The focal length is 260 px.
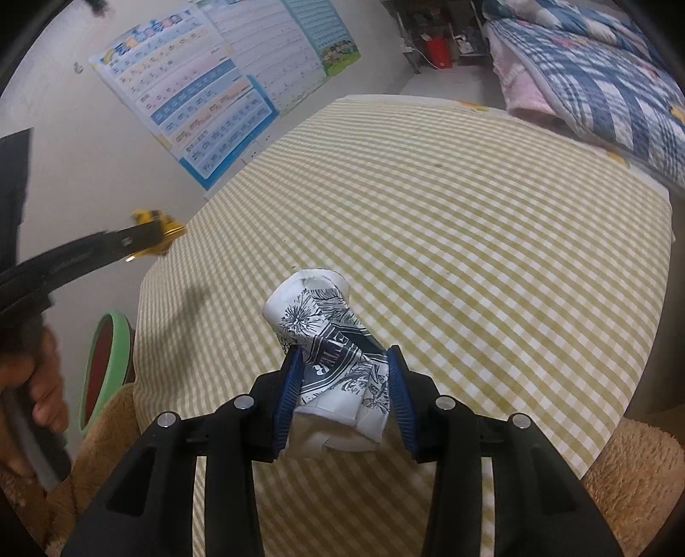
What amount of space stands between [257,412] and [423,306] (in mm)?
107

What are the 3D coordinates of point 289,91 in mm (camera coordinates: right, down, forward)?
(-193, -721, 744)

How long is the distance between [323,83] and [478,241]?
1.113 metres

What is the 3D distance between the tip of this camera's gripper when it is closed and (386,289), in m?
0.055

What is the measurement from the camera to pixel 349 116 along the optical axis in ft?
1.085

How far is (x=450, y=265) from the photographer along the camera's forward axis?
5.91 inches

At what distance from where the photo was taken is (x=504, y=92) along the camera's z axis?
26.1 centimetres

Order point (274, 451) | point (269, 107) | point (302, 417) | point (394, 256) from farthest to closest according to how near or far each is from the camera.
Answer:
1. point (269, 107)
2. point (394, 256)
3. point (302, 417)
4. point (274, 451)

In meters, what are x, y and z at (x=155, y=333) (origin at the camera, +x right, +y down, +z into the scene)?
(-0.233, 0.054, 0.265)

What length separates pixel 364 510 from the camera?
9.8 centimetres

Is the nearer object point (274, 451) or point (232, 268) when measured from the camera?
point (274, 451)

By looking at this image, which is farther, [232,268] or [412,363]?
[232,268]

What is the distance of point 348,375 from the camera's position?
0.099m

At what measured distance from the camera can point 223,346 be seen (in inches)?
7.86

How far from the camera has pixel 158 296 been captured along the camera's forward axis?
0.312 metres

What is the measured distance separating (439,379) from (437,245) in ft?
0.278

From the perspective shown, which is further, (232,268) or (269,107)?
(269,107)

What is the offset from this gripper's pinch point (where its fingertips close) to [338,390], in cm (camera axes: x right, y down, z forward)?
(-0.2, 0.2, -3.4)

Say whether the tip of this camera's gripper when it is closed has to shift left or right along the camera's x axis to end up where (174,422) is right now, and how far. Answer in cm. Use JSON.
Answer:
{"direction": "left", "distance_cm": 5.2}

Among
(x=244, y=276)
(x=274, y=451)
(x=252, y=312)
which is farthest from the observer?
(x=244, y=276)

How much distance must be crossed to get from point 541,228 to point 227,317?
254mm

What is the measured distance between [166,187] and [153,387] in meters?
0.535

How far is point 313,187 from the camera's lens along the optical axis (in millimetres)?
260

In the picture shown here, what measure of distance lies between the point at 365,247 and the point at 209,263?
0.639ft

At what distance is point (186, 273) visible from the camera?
0.296 meters

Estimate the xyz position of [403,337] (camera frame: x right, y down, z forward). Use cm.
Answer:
(3.4, 2.7, 14.1)

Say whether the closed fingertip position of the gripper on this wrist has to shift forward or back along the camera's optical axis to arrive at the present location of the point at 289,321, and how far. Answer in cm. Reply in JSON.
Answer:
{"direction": "back", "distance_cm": 2.2}
